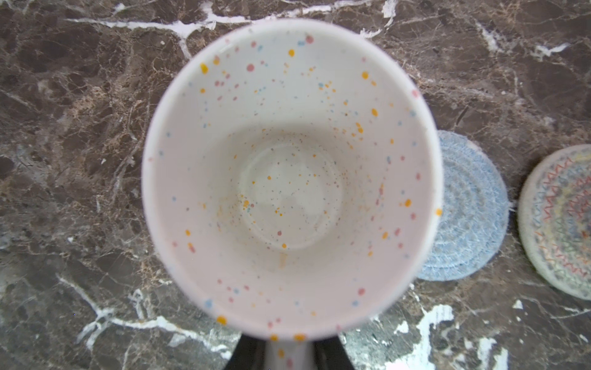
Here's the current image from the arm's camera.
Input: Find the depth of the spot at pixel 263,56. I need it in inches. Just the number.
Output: 2.8
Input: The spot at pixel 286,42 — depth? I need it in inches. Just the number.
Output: 2.7
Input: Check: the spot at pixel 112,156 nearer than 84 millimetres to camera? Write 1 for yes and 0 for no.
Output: 0
